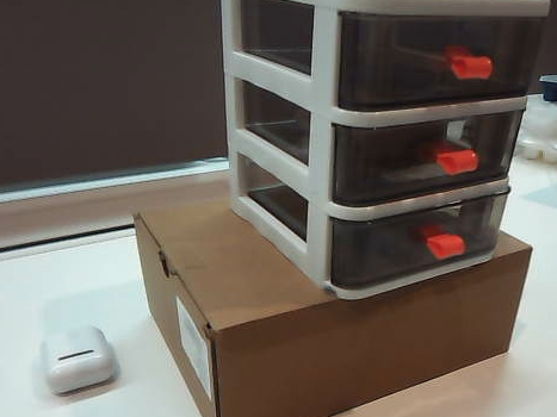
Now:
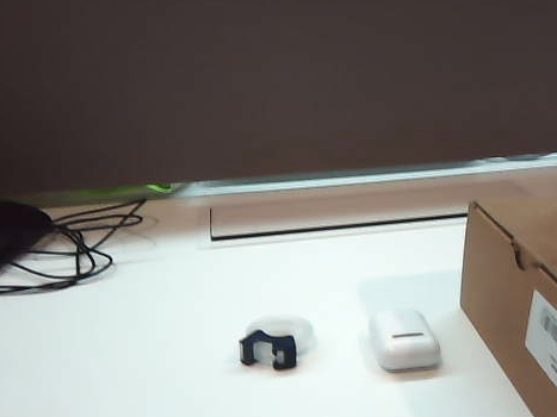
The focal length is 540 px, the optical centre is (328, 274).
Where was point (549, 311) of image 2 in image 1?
[185, 314]
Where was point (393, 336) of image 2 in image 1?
[59, 359]
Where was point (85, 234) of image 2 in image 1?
out of view
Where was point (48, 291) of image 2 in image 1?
out of view
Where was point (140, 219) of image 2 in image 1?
out of view
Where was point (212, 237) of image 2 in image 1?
out of view
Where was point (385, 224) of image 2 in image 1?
[90, 236]
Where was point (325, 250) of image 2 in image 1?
[12, 272]
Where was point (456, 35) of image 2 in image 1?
[146, 41]
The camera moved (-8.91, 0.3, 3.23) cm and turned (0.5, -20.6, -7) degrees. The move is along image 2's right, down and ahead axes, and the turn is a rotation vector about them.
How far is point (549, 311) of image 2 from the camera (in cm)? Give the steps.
Match in image 1: (185, 314)
Lens distortion: small
Corrected for the turn = (185, 314) rotated by (-0.5, 20.6, 7) degrees = (378, 312)
Shift in x = 378 - 549 = -171 px
Pixels from centre = 378 - 328 = 50 px
Depth = (focal length * move right - pixels from centre * move ahead) / shift = (540 * (-8.91) - 50 * 3.23) / (-171) = (-4811.4 - 161.5) / (-171) = -4972.9 / (-171) = 29.1 cm
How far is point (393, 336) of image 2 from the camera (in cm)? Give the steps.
Match in image 1: (59, 359)
Lens distortion: small
Corrected for the turn = (59, 359) rotated by (-0.5, 20.6, 7) degrees = (264, 336)
Shift in x = 264 - 393 = -129 px
Pixels from centre = 264 - 328 = -64 px
Depth = (focal length * move right - pixels from centre * move ahead) / shift = (540 * (-8.91) - (-64) * 3.23) / (-129) = (-4811.4 - (-206.72)) / (-129) = -4604.68 / (-129) = 35.7 cm
